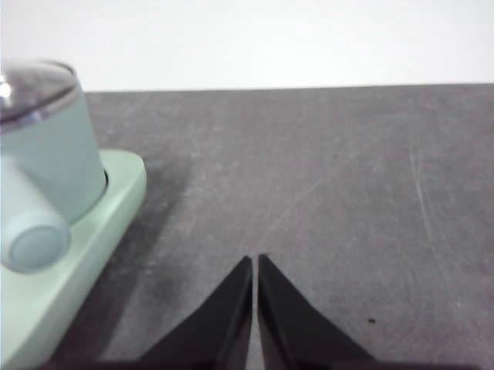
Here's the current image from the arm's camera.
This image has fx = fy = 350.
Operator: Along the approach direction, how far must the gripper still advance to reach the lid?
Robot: Close to 0.139 m.
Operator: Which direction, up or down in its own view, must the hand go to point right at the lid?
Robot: Up, as the camera sees it.
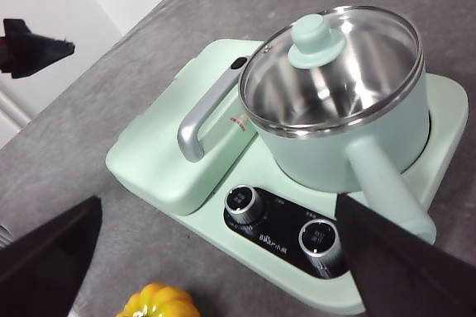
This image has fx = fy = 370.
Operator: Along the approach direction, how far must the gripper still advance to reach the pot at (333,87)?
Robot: Close to 0.198 m.
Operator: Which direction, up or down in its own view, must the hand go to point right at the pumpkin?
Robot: Down, as the camera sees it.
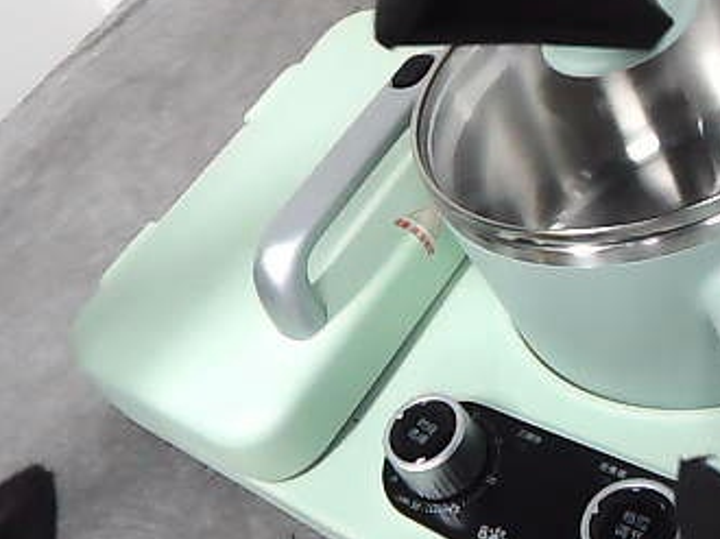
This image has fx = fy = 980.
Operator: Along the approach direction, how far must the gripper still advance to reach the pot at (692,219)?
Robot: Close to 0.149 m.
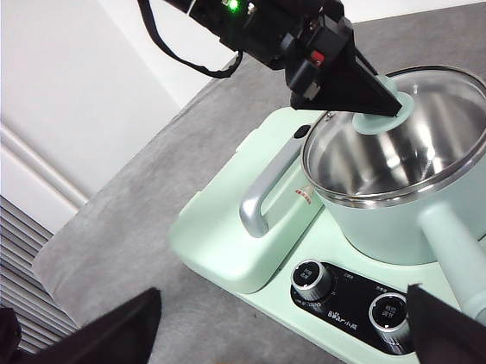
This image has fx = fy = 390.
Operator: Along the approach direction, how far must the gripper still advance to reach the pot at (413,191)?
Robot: Close to 0.149 m.
